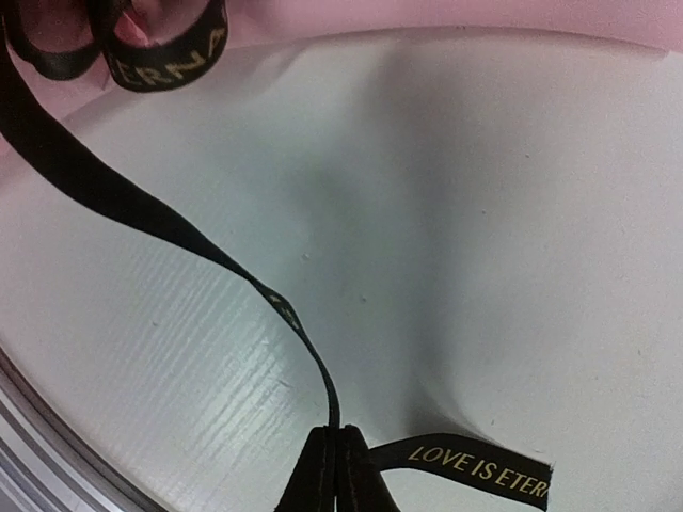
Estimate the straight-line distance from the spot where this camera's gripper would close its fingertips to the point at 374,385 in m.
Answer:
0.052

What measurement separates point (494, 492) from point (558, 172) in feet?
0.507

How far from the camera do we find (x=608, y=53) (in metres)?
0.134

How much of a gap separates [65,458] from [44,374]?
48 millimetres

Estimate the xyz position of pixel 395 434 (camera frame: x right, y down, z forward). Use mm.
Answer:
(27, 77, 145)

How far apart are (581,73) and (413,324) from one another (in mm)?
147

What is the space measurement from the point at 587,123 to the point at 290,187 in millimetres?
141

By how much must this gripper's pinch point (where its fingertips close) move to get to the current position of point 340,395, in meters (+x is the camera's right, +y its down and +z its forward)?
(0.001, 0.006, 0.051)

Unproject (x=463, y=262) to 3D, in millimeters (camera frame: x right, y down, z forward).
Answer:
(52, 2, 141)

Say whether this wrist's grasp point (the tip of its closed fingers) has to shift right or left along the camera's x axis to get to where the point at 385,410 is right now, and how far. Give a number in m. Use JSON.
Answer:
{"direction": "right", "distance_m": 0.020}

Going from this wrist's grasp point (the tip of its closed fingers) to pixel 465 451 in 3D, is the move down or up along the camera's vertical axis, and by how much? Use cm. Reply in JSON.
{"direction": "down", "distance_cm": 3.7}

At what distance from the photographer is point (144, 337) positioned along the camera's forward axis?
146mm

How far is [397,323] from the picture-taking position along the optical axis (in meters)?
0.143

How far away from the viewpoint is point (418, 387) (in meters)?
0.144

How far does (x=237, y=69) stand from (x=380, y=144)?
0.229 ft

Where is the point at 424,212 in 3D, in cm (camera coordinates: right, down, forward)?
(3.5, -1.7, 14.1)

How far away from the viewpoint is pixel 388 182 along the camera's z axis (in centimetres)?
14.1

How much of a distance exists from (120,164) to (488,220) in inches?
6.36

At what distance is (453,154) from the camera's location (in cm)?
14.0

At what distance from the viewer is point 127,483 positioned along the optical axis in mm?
150

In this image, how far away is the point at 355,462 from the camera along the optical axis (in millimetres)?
73

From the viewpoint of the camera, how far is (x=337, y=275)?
0.143 meters
